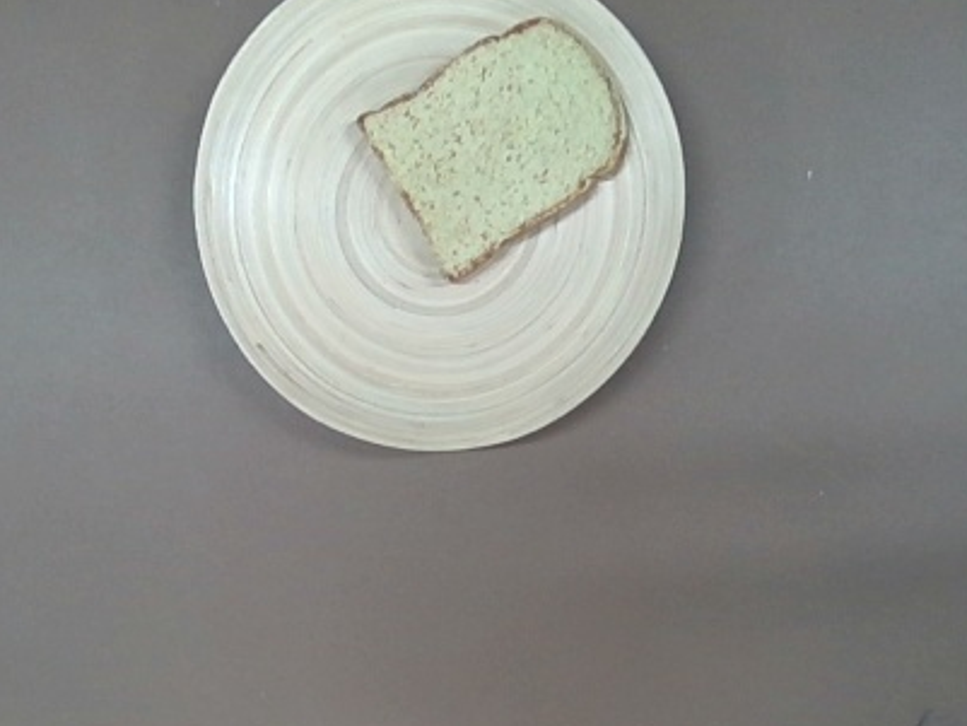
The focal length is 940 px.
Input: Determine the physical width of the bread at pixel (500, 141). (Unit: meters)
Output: It's about 0.141 meters across.
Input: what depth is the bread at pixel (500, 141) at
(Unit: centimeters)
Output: Somewhere near 57.1 centimeters.
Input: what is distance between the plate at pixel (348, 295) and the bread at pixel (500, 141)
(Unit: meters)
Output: Around 0.135 meters, point to point.
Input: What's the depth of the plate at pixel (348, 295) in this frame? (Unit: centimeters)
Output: 60.7 centimeters from the camera.
